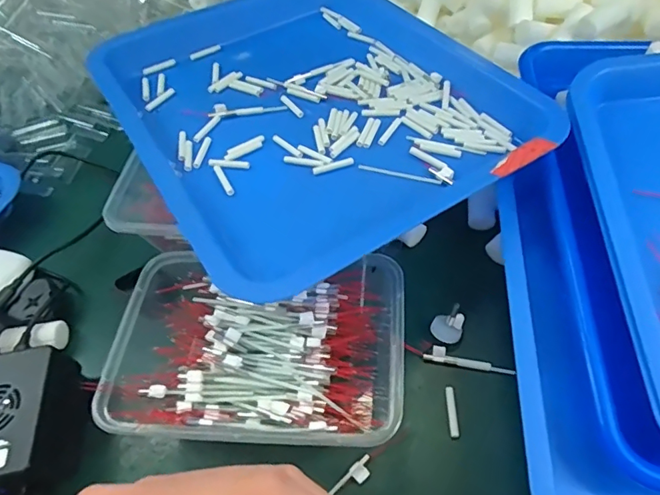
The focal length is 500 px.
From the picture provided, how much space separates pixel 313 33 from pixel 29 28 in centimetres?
31.3

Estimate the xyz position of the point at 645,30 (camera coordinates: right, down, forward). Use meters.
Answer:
(0.259, -0.179, 0.393)

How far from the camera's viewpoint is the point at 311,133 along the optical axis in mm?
381

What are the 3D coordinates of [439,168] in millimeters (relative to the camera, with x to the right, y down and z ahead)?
(77, -56, 344)

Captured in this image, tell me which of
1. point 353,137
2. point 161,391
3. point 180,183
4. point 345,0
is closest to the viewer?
point 161,391

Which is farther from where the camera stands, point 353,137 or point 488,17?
point 488,17

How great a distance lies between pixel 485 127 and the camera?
0.37 m

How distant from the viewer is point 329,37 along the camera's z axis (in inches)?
18.63

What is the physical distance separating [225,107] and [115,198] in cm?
11.2

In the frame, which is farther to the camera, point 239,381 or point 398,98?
point 398,98

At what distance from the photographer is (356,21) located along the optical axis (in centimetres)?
48.8

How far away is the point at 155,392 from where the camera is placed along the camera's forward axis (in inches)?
11.29

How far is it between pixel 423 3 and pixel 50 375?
0.46 meters

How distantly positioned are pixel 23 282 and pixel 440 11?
44.8cm

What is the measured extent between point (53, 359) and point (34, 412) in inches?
1.30

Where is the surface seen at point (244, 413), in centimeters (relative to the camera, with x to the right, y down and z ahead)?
(-5.0, 9.7, 29.5)

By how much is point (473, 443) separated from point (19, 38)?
1.901ft

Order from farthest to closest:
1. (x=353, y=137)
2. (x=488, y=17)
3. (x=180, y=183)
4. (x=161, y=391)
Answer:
(x=488, y=17) > (x=353, y=137) > (x=180, y=183) > (x=161, y=391)

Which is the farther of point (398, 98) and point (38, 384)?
point (398, 98)

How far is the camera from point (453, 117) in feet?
1.25

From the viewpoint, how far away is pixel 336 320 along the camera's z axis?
322mm

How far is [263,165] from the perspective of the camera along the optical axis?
366 mm

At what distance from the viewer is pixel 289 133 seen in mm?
383
